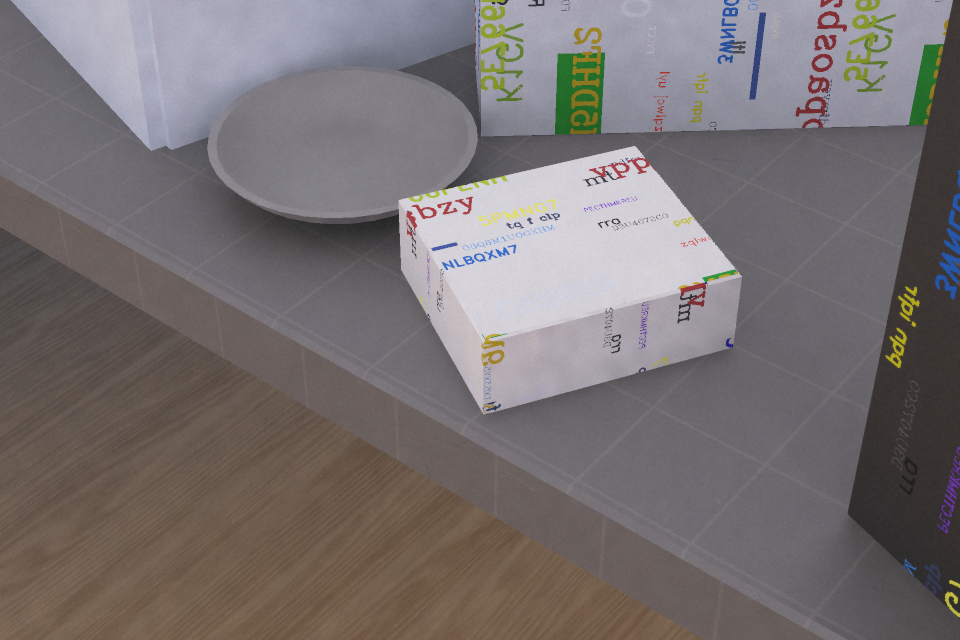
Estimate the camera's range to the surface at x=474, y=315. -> ~47.0 centimetres.
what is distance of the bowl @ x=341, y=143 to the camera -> ~58.0 centimetres.
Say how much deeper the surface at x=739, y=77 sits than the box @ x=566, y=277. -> ~9.5 centimetres.
